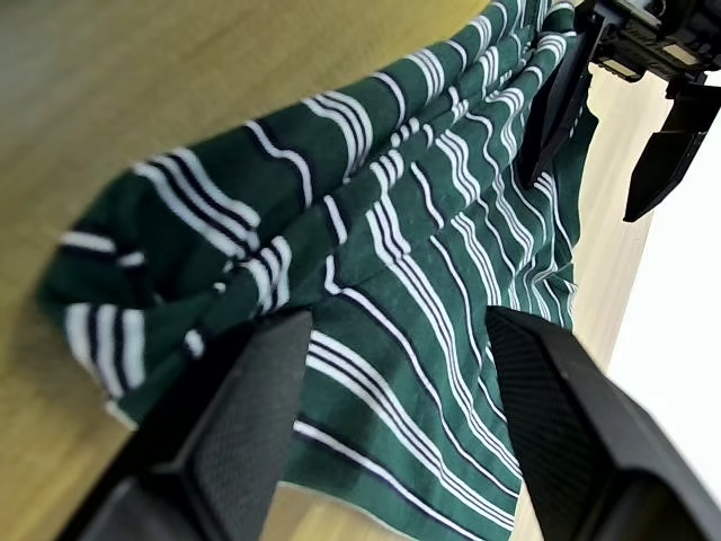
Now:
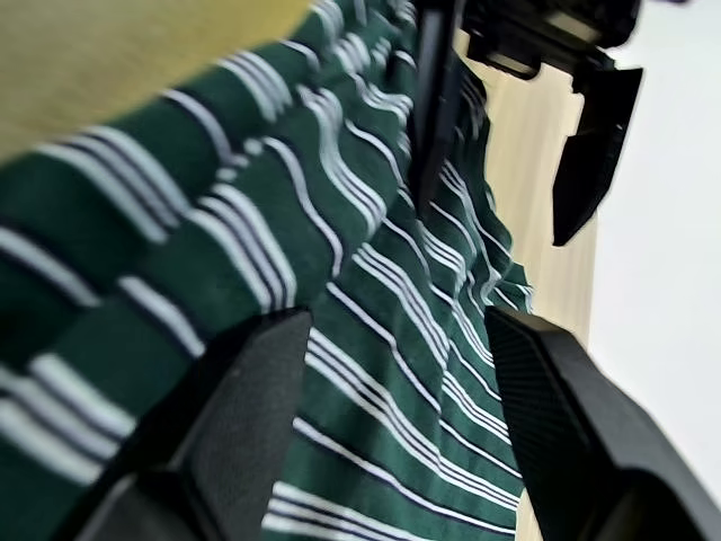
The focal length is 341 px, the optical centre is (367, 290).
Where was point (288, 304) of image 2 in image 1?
on the gripper
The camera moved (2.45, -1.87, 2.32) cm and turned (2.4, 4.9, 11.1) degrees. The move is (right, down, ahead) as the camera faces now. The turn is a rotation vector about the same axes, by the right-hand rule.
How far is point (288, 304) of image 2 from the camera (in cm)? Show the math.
Same point in image 1: it moves with the camera, so can't triangulate
Depth by eye ≈ 9.7 cm
